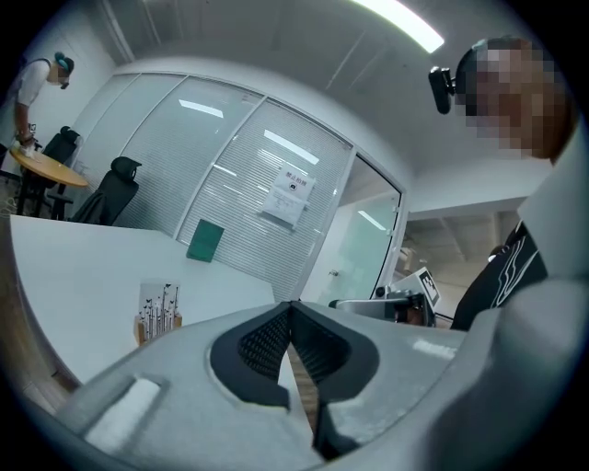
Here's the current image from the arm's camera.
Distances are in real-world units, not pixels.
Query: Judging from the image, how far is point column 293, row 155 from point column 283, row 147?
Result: Somewhere around 4.6 inches.
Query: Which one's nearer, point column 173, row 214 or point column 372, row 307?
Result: The closer one is point column 372, row 307.
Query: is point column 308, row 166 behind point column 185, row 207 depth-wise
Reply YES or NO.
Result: YES
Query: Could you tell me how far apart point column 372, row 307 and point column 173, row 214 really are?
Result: roughly 53.2 inches
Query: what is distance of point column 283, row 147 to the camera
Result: Roughly 46.1 inches from the viewpoint.
